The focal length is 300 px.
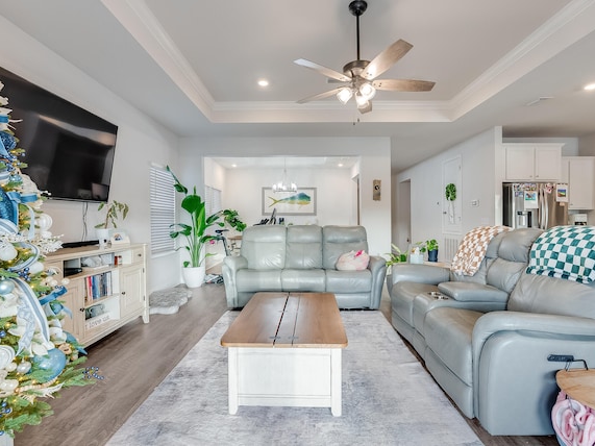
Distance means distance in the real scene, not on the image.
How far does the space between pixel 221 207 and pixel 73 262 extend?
5.52m

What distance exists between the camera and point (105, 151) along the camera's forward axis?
3.26 metres

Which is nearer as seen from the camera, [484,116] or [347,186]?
[484,116]

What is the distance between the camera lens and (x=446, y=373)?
186 cm

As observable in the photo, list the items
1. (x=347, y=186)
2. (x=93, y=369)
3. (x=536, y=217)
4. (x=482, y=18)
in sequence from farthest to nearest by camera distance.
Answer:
(x=347, y=186) → (x=536, y=217) → (x=482, y=18) → (x=93, y=369)

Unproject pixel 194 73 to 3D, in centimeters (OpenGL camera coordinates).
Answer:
(-125, 180, -362)

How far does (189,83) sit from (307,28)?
5.60ft

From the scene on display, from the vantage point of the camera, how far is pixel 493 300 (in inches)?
88.0

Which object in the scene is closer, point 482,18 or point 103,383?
point 103,383

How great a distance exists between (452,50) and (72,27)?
11.4 ft

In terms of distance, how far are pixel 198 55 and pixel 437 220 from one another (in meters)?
5.92

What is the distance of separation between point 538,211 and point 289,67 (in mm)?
4339

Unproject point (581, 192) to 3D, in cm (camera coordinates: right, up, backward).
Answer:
(503, 54, -530)

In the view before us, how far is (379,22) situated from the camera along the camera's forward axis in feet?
8.68

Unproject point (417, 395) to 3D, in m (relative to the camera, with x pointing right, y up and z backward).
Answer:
(0.76, -1.09, -1.90)

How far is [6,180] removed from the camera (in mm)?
1081

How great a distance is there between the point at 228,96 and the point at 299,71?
4.25 feet

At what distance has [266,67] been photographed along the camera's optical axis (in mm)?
3452

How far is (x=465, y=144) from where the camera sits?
5.71 metres

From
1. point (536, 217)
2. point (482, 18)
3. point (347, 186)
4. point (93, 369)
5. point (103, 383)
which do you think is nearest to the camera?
point (93, 369)

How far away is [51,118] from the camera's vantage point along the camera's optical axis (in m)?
2.53

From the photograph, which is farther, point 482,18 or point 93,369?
point 482,18

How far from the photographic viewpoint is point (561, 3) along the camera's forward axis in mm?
2443
